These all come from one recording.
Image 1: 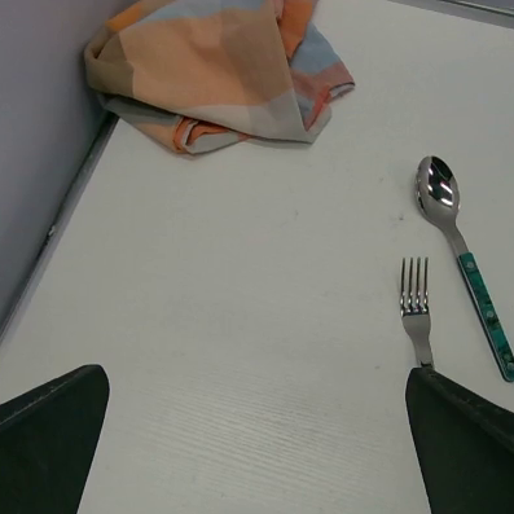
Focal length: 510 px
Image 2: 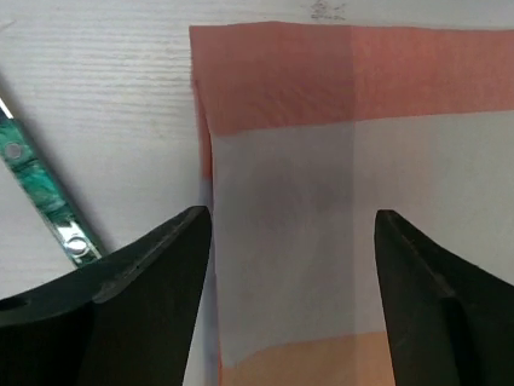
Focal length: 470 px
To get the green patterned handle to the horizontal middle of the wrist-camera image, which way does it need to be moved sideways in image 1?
left
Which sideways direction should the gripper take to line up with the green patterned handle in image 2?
left
